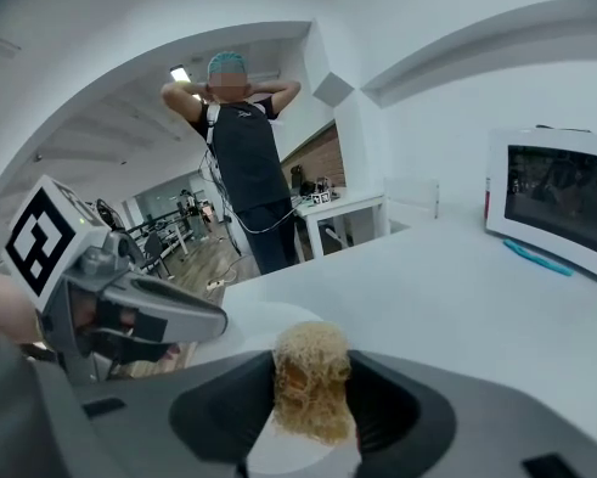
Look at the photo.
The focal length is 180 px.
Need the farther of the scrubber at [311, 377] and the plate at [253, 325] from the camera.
plate

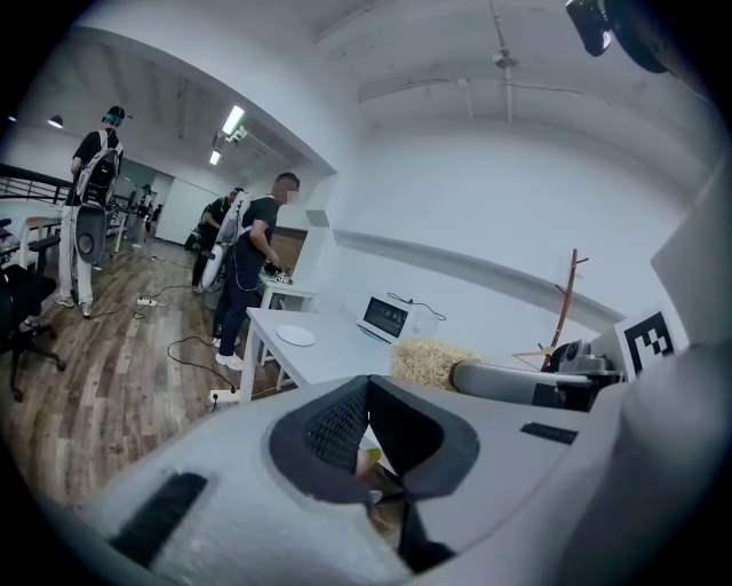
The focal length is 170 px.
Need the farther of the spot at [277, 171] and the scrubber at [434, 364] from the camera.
spot at [277, 171]

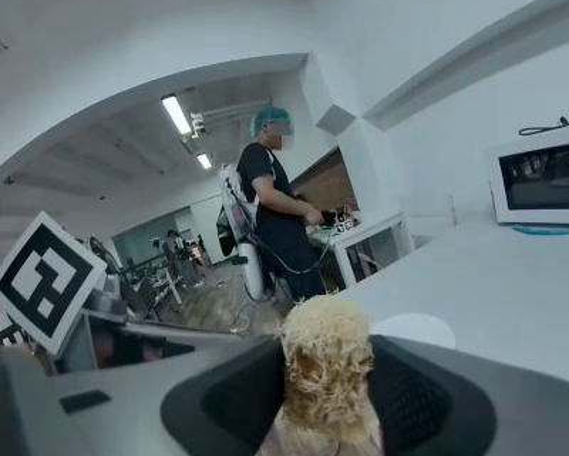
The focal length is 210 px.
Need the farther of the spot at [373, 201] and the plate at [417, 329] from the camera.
spot at [373, 201]

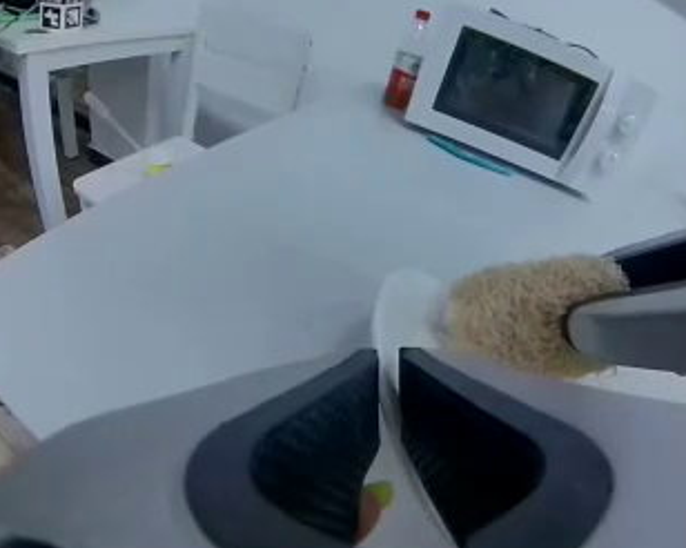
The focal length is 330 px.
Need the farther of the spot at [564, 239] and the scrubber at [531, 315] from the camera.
spot at [564, 239]

